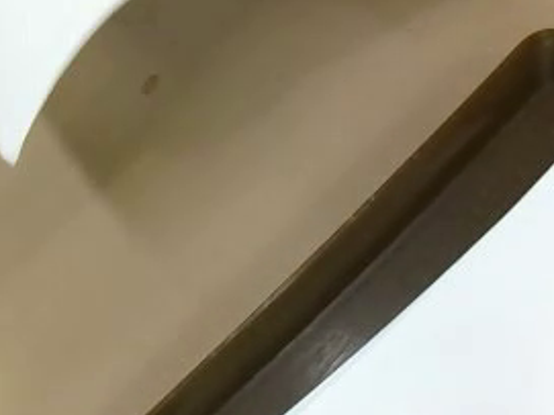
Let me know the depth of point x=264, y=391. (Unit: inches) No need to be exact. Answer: 16 in or so.
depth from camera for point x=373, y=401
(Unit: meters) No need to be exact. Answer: 0.39 m or so.
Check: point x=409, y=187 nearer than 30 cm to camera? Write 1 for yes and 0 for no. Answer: 0
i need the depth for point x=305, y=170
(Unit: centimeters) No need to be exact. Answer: Depth: 46 cm.
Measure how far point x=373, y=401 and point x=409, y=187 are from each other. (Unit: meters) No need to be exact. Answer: Approximately 0.12 m.
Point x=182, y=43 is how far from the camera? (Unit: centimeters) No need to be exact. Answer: Around 52 cm.
